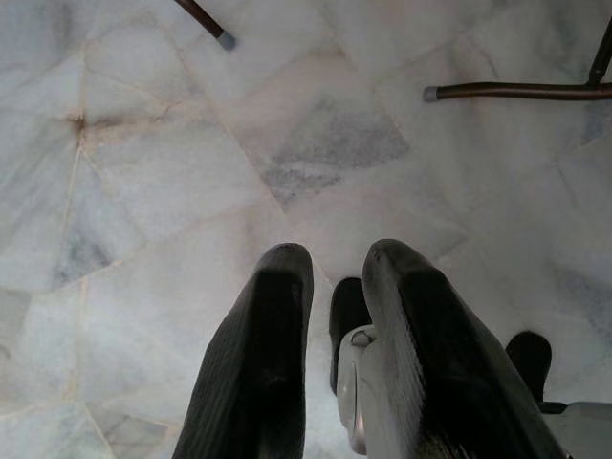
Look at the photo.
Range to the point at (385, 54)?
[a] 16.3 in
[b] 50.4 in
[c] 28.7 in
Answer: c
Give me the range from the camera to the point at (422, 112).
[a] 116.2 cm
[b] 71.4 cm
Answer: b
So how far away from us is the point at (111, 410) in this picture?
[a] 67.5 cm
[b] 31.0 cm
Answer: a
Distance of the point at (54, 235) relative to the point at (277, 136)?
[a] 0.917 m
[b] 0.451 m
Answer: b
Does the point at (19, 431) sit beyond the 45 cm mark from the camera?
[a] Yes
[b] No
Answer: a
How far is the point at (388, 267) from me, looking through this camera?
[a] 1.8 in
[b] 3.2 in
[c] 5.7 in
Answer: b
